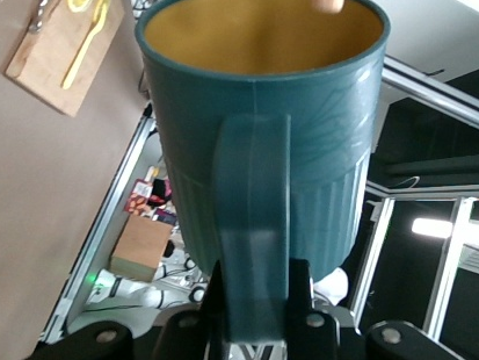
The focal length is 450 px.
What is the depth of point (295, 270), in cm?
14.8
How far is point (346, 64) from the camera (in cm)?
11.6
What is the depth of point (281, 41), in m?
0.183
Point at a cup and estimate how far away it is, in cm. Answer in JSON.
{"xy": [265, 83], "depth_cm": 11.2}
